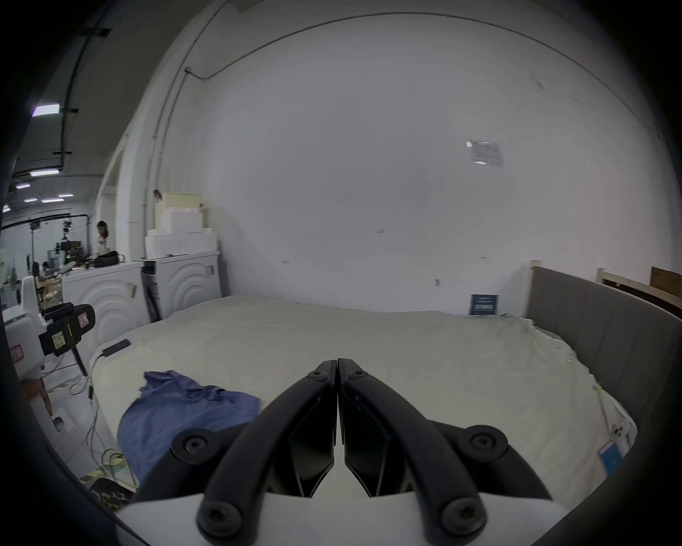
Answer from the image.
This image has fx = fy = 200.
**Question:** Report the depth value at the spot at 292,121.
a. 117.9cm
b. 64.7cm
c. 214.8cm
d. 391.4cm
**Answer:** a. 117.9cm

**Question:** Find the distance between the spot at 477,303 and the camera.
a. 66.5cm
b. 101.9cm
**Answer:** b. 101.9cm

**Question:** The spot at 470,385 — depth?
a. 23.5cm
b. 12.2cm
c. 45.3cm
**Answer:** c. 45.3cm

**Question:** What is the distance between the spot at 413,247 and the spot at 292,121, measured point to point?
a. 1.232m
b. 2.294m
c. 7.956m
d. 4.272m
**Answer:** a. 1.232m

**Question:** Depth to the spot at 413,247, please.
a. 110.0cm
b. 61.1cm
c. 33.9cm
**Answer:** a. 110.0cm

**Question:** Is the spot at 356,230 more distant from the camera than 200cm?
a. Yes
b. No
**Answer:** b. No

